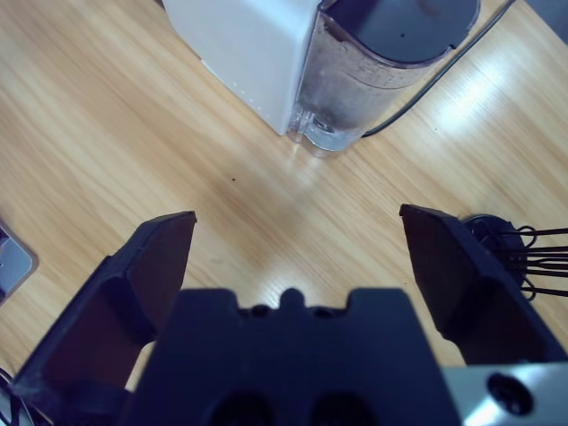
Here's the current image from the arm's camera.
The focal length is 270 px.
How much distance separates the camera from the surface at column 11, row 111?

It's 287mm away.

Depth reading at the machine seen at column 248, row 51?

About 227mm.

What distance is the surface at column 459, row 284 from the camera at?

76mm or so.

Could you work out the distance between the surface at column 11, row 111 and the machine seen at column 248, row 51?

I get 271mm.

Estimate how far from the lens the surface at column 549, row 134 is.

Roughly 353mm.

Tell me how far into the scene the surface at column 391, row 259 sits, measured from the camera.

The camera is 307mm from the surface at column 391, row 259.

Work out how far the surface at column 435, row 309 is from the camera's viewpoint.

88mm from the camera.

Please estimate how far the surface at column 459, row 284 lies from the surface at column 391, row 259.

I'd say 244mm.

